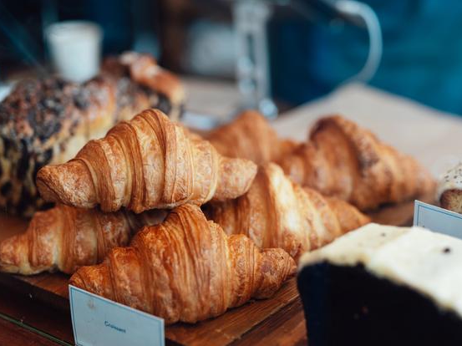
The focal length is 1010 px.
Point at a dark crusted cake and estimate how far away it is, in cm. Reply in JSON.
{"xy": [63, 123], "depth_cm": 89.6}
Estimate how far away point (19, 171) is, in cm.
89.7
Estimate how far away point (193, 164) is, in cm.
76.4
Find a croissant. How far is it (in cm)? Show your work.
Position in the image: (187, 269)
Endpoints: (73, 274), (294, 264)
Size in pixels = sqrt((294 - 73)**2 + (274 - 264)**2) = 221 px
True size ~ 15.9 cm
Distance from the camera = focal length * true size / size in pixels = 1010 * 15.9 / 221 = 72.7 cm
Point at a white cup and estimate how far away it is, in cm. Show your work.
Position in the image: (75, 48)
Endpoints: (65, 21), (85, 80)
Size in pixels = sqrt((85 - 65)**2 + (80 - 21)**2) = 62 px
True size ~ 8.5 cm
Distance from the camera = focal length * true size / size in pixels = 1010 * 8.5 / 62 = 138.5 cm
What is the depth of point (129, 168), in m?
0.753
